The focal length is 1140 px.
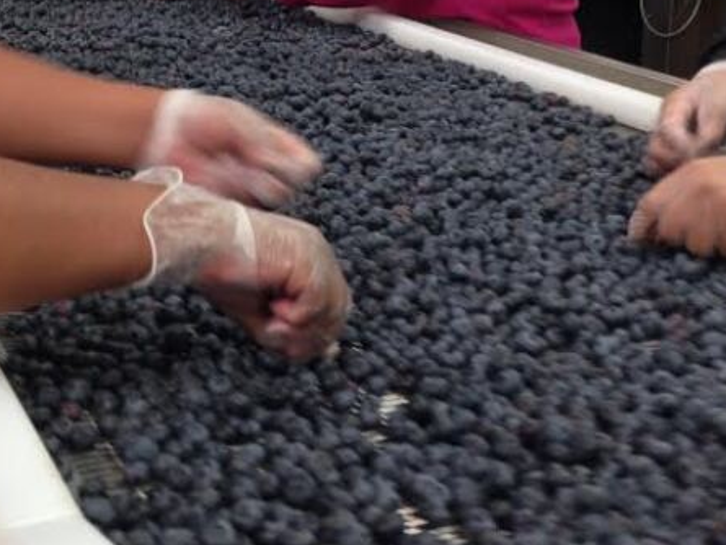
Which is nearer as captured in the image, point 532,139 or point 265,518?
point 265,518

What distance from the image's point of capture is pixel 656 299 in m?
1.09

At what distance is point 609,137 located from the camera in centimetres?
160

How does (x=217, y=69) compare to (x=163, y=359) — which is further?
(x=217, y=69)

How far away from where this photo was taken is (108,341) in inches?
39.8

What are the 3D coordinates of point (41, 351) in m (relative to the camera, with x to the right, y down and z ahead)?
(-0.28, 0.07, 1.00)

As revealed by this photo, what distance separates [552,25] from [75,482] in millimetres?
1791

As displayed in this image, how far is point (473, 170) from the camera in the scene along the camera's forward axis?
56.7 inches

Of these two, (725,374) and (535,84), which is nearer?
(725,374)

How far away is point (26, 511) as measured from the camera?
0.74 metres

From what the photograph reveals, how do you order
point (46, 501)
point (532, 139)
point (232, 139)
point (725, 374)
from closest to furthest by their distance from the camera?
point (46, 501)
point (725, 374)
point (232, 139)
point (532, 139)

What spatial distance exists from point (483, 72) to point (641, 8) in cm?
167

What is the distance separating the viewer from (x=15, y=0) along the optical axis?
8.55ft

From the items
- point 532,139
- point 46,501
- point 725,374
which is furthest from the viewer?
point 532,139

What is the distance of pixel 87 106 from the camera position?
1.30 m

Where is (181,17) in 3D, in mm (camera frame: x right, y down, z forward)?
(-396, -557, 2446)

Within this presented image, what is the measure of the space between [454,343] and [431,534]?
0.26 meters

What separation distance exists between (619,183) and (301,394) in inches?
25.1

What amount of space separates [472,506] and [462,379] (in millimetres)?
173

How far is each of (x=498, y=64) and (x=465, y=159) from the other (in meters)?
0.52

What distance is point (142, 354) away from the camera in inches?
38.9

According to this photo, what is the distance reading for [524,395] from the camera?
91cm

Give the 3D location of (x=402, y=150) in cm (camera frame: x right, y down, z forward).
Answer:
(5, -16, 152)
